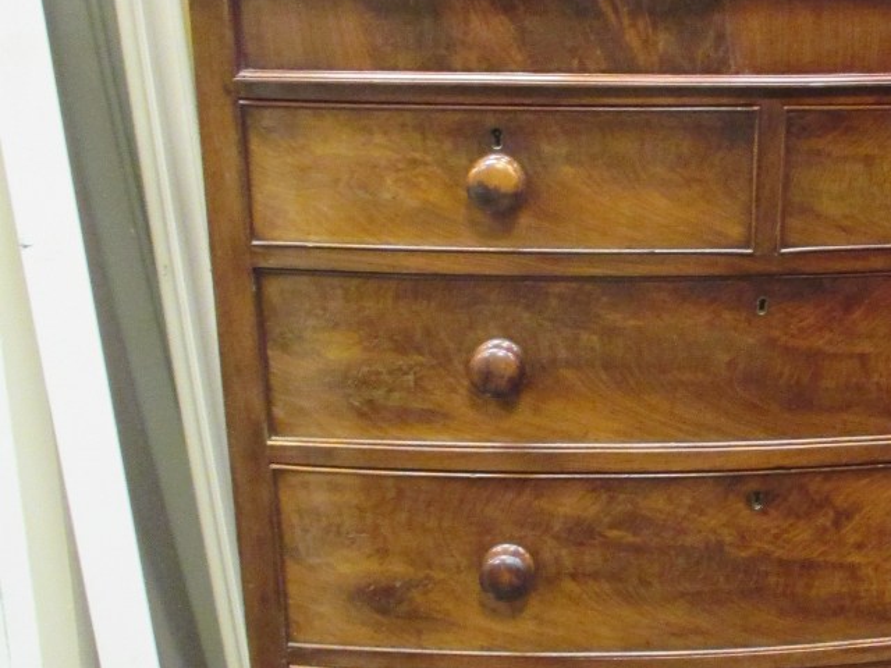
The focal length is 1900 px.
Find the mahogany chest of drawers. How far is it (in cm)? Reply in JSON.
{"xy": [719, 390], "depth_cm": 205.3}
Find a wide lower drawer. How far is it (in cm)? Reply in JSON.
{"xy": [728, 351], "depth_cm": 204.0}
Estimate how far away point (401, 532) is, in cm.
208.7
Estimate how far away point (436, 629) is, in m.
2.122
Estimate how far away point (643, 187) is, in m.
1.972
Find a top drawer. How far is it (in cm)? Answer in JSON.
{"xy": [735, 24], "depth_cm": 193.1}
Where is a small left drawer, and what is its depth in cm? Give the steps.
Location: (504, 177)
Edge pixels: (248, 173), (752, 180)
Apparent span = √((752 − 248)² + (180 − 173)²) = 504 px
Real span ≈ 52.1 cm
Depth = focal length × real span / apparent span = 1900 × 52.1 / 504 = 196.4 cm
